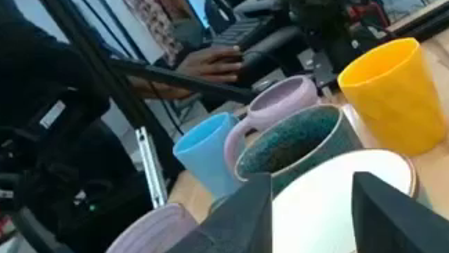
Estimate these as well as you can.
How far must the jaws travel forward to reach the level of the orange mug, in meters?
approximately 0.311 metres

Where's the orange mug relative to the claw, left or right?
right

